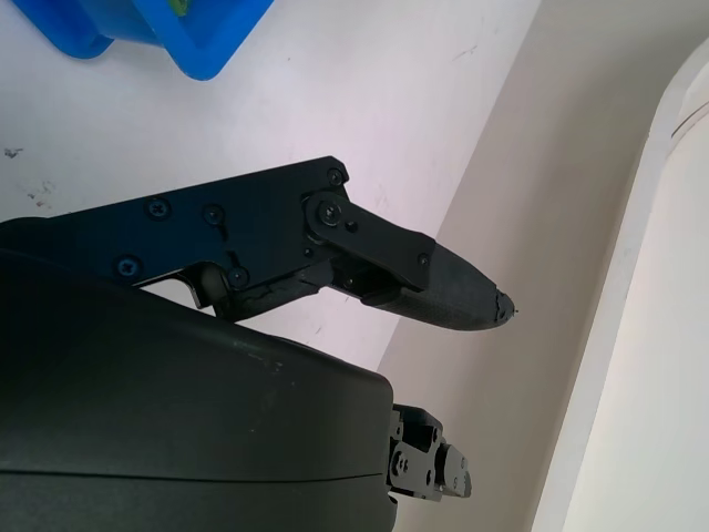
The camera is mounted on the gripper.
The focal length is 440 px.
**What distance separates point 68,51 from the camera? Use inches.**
Close to 6.9 inches.

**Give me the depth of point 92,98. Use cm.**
18.8 centimetres.

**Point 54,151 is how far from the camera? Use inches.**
7.2 inches from the camera.

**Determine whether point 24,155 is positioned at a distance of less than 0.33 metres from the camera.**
Yes

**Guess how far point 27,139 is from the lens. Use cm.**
Depth: 17.5 centimetres.

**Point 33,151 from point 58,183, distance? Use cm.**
Approximately 1.5 centimetres.

